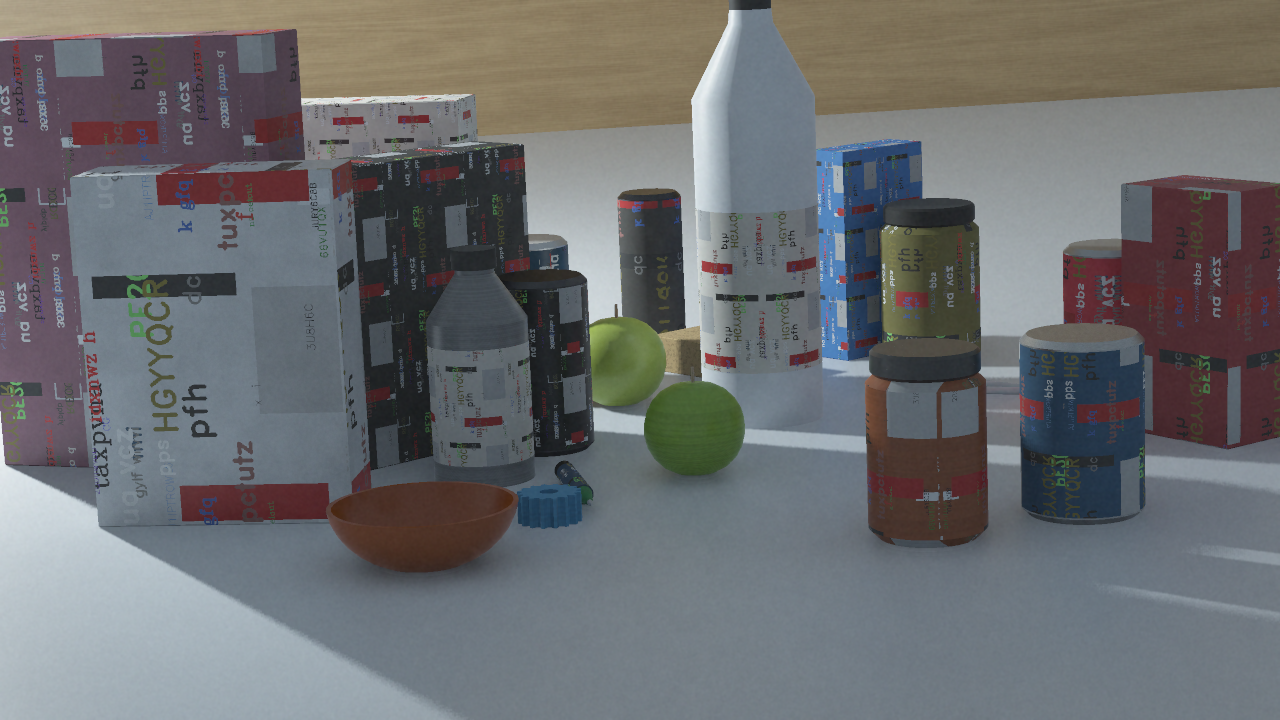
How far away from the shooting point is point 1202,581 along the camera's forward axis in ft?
4.471

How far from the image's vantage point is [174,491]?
1576 millimetres

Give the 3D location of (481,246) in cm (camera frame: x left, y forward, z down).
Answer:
(10.4, 165.5, -7.5)

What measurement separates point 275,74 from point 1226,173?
1.787 metres

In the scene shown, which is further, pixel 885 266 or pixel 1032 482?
pixel 885 266

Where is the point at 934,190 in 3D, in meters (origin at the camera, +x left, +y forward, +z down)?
(-0.366, 3.121, -0.211)

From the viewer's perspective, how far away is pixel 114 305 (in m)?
1.557

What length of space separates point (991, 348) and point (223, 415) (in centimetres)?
74.1

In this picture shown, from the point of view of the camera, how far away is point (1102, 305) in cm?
174.7

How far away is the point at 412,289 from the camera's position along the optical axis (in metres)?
1.720

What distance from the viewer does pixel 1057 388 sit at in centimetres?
147.7

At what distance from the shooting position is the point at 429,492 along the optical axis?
151.6 centimetres

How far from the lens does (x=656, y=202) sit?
81.49 inches

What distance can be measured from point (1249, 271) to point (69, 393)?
809mm

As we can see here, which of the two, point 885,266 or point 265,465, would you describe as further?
point 885,266

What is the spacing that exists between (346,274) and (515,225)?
238 mm

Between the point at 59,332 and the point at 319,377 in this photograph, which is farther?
the point at 59,332

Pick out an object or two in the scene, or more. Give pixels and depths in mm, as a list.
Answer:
- jar (926, 443): 1436 mm
